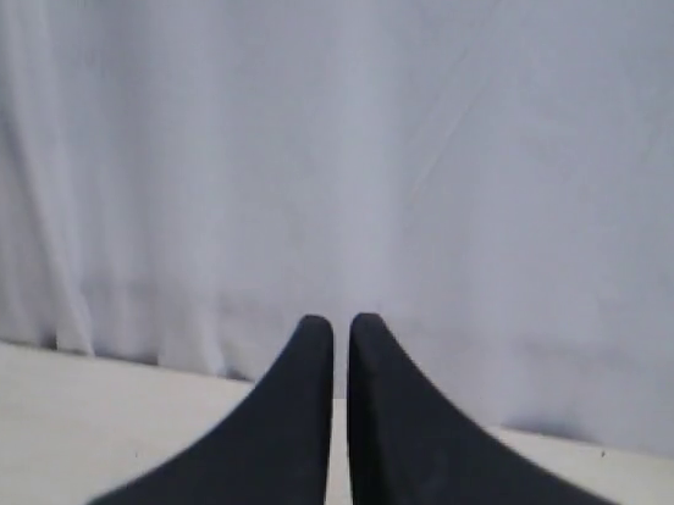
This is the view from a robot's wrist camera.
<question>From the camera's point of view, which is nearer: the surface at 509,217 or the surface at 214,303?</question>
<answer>The surface at 509,217 is closer.</answer>
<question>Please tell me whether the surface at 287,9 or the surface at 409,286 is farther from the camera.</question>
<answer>the surface at 409,286</answer>
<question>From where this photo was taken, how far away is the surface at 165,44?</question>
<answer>Approximately 666 mm.</answer>
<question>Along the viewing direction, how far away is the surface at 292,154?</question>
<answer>I'd say 684 mm.</answer>
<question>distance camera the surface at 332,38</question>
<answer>I'd estimate 615 mm.</answer>
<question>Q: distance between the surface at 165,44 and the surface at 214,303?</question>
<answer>334 mm</answer>
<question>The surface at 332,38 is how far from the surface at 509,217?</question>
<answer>I'd say 267 mm.</answer>
